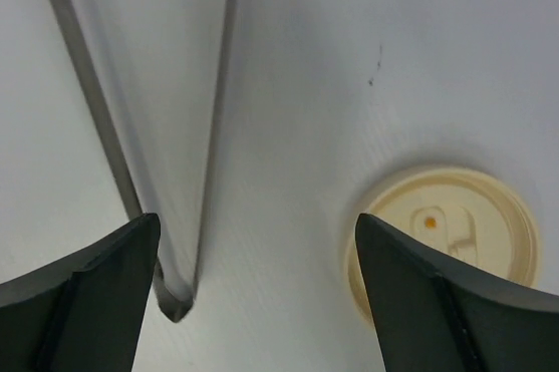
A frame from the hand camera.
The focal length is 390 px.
[request] Let me know the depth of the lid seen at [456, 209].
[A] 0.167 meters
[B] 0.240 meters
[reply] B
[request] Looking at the image, is the lid seen at [456, 209] situated on the gripper's left or right?
[A] left
[B] right
[reply] B
